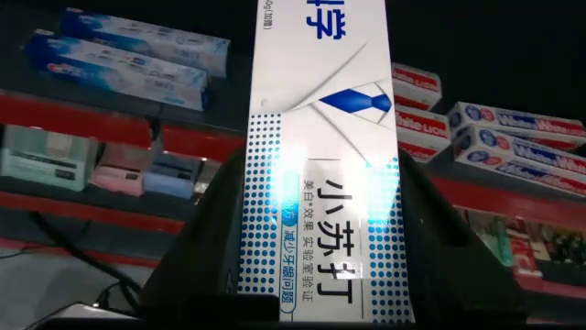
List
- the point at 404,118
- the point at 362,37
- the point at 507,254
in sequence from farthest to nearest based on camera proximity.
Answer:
the point at 507,254 > the point at 404,118 > the point at 362,37

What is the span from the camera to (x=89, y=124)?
14.33 inches

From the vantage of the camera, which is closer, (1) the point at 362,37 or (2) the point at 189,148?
(1) the point at 362,37

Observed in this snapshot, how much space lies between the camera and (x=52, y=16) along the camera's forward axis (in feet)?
1.39

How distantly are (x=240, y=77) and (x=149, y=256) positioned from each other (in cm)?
87.1

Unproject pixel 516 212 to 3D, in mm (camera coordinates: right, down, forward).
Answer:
(335, 67, 430)

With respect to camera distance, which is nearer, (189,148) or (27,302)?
(189,148)

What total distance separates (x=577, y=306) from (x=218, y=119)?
1531mm

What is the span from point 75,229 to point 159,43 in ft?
3.11

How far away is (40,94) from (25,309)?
1023 mm

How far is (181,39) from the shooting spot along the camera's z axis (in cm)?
37.8

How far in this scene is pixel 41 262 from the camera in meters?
1.05

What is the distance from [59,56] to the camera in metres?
0.34

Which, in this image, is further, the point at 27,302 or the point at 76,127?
the point at 27,302

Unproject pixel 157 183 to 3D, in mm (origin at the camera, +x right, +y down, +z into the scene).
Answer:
(-309, 44, 728)

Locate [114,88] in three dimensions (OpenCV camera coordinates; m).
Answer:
(-0.207, -0.093, 0.365)

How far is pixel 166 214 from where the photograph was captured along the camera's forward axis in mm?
733

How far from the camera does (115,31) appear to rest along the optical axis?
0.37 metres

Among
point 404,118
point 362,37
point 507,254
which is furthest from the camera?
point 507,254

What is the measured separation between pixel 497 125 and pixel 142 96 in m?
0.47

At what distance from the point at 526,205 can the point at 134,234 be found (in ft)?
3.62

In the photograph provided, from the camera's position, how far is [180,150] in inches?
15.03

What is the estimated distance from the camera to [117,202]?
0.72m
